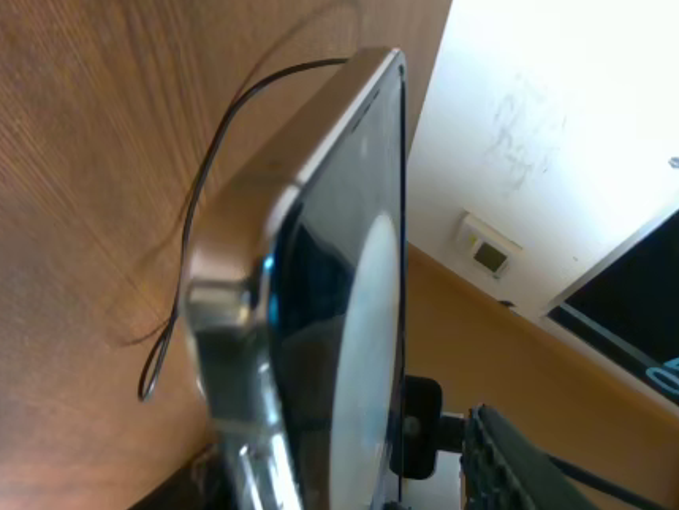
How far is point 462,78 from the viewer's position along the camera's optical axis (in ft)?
2.30

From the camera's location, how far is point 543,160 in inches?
28.27

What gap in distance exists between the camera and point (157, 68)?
0.973ft

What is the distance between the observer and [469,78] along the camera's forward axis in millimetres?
694

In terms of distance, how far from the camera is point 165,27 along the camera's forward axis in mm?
284

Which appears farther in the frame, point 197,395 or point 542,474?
point 197,395

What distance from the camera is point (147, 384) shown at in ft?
1.82

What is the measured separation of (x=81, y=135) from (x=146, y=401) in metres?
0.38

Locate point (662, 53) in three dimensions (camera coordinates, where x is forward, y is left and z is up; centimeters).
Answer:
(50.2, -33.7, 21.1)

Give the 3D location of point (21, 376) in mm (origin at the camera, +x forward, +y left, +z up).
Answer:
(370, 216, -83)

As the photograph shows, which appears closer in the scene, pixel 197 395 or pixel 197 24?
pixel 197 24

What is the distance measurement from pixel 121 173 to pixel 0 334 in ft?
0.40

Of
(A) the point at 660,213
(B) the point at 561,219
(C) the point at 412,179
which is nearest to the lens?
(A) the point at 660,213

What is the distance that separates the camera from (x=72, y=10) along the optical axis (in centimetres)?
23.6

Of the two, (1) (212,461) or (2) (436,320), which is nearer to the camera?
(1) (212,461)

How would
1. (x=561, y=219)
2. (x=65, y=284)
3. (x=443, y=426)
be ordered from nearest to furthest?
(x=443, y=426) < (x=65, y=284) < (x=561, y=219)

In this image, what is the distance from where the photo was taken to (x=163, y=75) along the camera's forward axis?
305 mm

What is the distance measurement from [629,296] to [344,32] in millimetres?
662

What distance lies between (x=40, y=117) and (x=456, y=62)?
563 mm

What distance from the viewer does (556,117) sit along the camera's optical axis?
25.52 inches

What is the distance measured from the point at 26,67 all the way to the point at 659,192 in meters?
0.68

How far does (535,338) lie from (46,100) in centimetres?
98.0

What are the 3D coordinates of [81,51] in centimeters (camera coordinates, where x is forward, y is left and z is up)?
(25.1, 12.1, 9.6)
